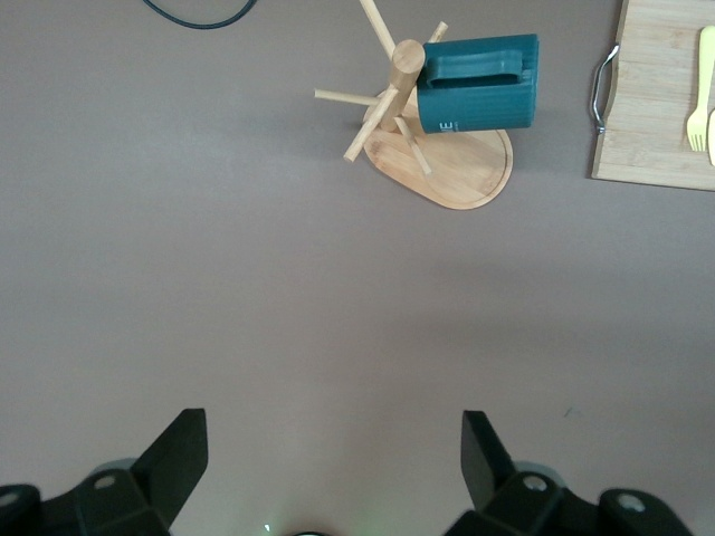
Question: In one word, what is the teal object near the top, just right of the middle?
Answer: Mug

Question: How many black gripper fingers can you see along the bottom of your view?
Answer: There are two black gripper fingers.

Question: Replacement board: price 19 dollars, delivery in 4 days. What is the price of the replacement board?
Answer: 19 dollars

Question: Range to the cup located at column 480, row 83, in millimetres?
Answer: Around 349mm.

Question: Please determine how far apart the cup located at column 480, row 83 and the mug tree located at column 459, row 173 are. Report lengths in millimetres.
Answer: Around 262mm.

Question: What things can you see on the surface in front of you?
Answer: I can see a teal mug on a wooden mug tree, a wooden board with a metal handle, a pale yellow fork with part of another utensil beside it, and a dark cable.

